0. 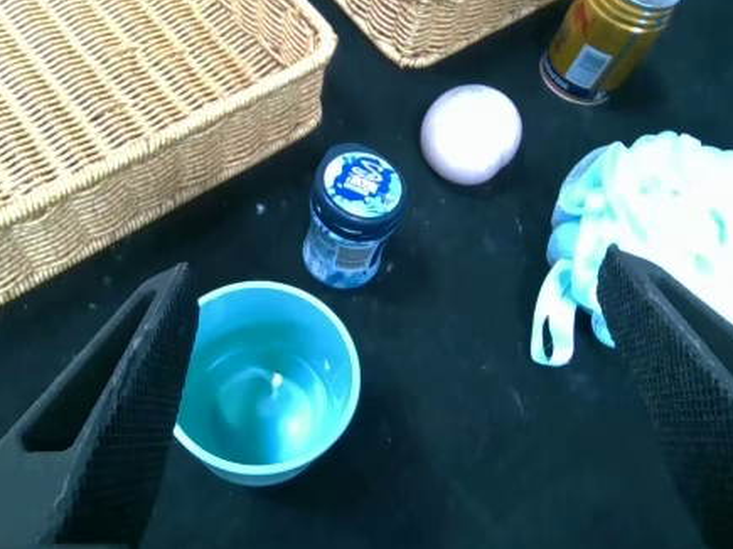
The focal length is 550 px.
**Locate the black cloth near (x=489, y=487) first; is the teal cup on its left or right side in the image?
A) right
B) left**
B) left

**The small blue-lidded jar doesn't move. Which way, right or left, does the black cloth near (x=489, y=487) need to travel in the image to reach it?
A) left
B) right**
A) left

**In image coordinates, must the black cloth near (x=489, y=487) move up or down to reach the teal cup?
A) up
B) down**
A) up

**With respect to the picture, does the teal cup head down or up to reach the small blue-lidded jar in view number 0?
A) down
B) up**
B) up

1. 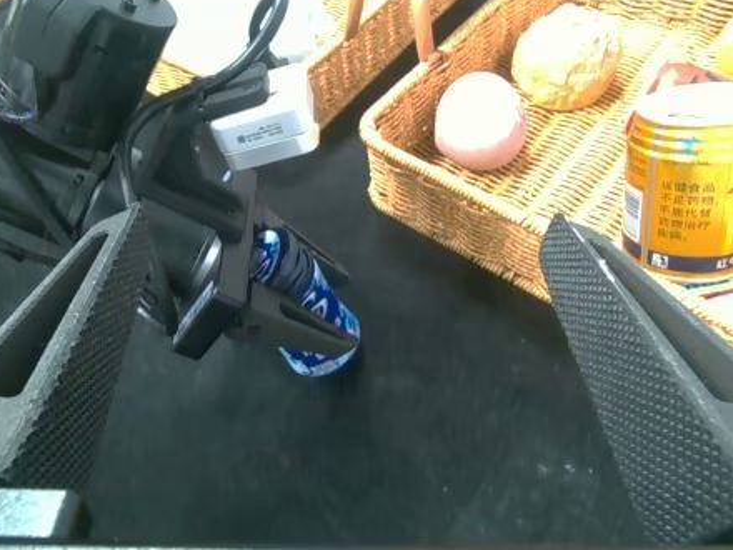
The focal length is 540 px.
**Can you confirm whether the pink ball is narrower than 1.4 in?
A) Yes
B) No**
B) No

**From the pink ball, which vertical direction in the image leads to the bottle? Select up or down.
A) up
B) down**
B) down

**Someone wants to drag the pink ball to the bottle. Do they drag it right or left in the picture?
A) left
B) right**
A) left

